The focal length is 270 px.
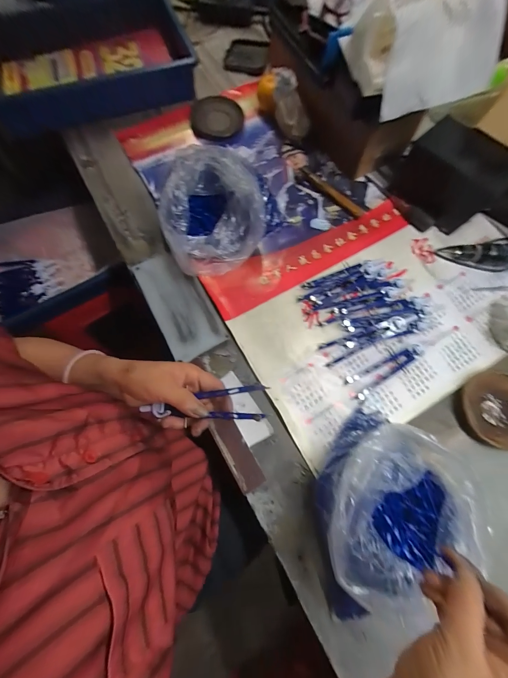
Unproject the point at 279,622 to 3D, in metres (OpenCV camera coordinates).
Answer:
(0.072, 0.801, 0.753)

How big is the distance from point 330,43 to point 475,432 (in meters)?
0.640

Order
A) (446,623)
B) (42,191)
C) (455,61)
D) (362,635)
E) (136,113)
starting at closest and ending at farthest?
(446,623) → (362,635) → (455,61) → (136,113) → (42,191)

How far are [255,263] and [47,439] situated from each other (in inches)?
15.33

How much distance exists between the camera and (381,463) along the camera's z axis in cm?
30.6

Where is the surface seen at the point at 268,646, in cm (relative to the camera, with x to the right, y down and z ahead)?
(3.9, 83.4, 72.1)

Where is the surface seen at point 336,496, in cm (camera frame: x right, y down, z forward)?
(9.5, 18.1, 30.6)

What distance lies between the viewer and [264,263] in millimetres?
487

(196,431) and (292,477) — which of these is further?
(292,477)

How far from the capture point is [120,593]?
0.203m

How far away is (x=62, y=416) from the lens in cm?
23.5

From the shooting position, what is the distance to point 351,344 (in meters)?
0.429

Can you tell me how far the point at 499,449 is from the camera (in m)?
0.386

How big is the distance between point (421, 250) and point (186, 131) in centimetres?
55.1

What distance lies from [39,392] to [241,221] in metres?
0.378

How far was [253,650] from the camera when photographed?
730mm

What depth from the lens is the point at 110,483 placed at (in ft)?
0.809

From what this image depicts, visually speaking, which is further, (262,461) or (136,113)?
(136,113)

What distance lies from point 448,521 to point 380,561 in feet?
0.307

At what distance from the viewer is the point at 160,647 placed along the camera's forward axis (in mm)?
220

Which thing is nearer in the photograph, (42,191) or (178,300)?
(178,300)

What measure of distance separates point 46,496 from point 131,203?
20.19 inches

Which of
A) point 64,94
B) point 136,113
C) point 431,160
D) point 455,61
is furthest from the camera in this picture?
point 136,113
